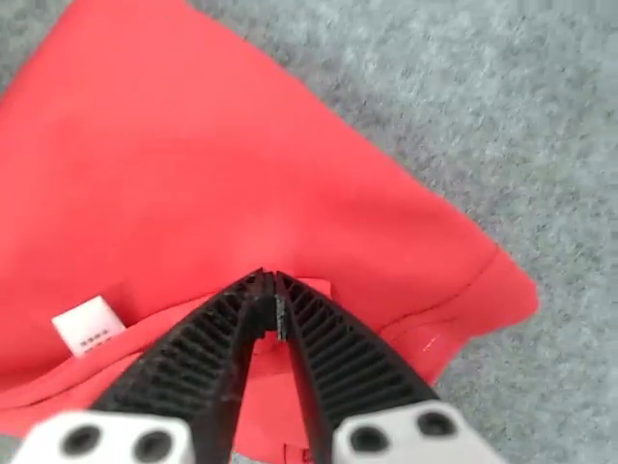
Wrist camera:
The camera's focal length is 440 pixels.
Input: The spot at pixel (x=79, y=133) — depth? Roughly is fine.
Output: around 15 centimeters
Input: The spot at pixel (x=26, y=367) — depth? Roughly is fine.
Output: around 15 centimeters
Input: The red shirt at (x=223, y=164) — depth? Roughly is fine.
Output: around 15 centimeters
Input: The spot at pixel (x=205, y=87) — depth? Roughly is fine.
Output: around 15 centimeters
Input: The spot at pixel (x=244, y=319) — depth? Roughly is fine.
Output: around 11 centimeters
